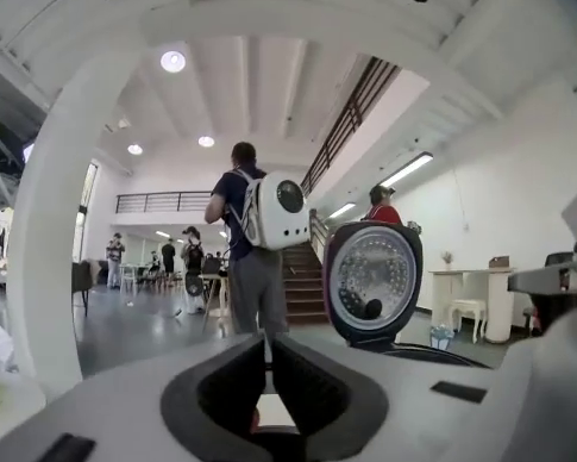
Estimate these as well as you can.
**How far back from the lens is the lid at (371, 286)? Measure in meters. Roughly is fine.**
Estimated at 0.4 m.

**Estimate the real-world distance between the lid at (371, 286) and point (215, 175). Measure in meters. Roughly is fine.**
Somewhere around 6.9 m.

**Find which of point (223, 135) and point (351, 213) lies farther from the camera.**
I think point (223, 135).

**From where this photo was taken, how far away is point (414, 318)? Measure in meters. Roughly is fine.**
Point (414, 318) sits about 2.4 m away.

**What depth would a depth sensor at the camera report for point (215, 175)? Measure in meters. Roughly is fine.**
It's roughly 6.2 m from the lens.

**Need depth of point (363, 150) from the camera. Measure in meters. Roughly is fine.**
2.4 m from the camera.

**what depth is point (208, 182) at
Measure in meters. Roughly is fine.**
That's 6.1 m.

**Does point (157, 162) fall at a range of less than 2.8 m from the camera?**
no

